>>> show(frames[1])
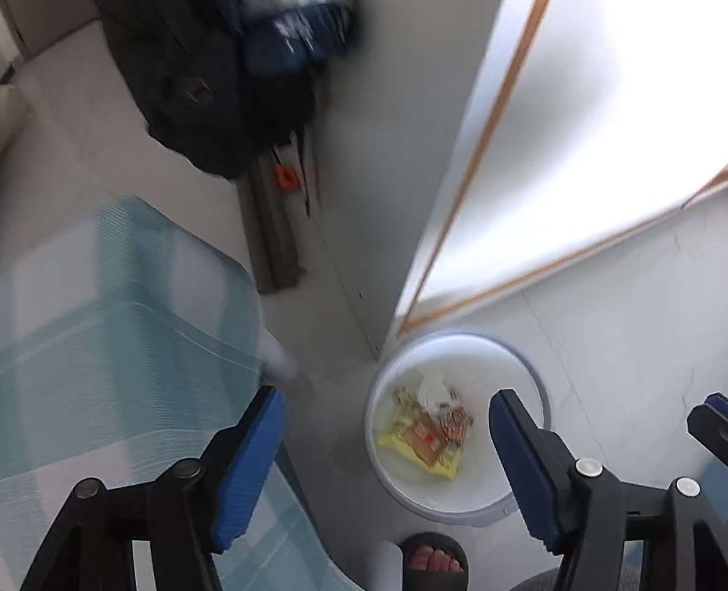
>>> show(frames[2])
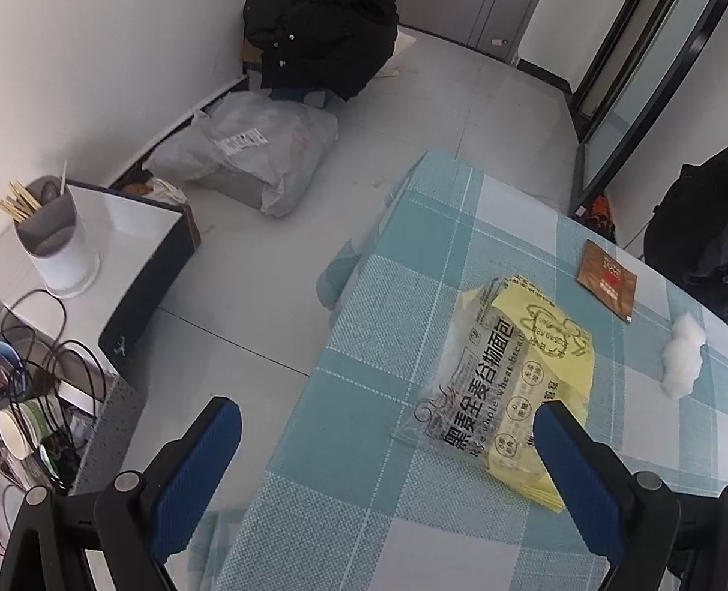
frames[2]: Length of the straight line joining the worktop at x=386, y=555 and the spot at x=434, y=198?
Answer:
Approx. 23.7 centimetres.
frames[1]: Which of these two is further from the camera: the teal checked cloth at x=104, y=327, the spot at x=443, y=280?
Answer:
The spot at x=443, y=280.
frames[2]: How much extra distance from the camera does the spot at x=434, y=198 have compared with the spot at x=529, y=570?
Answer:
Approx. 12.9 centimetres.
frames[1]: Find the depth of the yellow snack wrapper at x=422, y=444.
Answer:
Approx. 47.8 centimetres.
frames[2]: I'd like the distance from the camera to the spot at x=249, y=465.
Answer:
Approx. 52.0 centimetres.
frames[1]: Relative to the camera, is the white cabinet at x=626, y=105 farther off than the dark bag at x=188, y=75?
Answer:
No.
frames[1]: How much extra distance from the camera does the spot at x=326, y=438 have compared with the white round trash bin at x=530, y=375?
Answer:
Approx. 17.6 centimetres.
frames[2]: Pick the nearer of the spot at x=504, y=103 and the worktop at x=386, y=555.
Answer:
The worktop at x=386, y=555.
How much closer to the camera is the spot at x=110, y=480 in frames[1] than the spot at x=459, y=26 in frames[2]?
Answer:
163.3 centimetres.
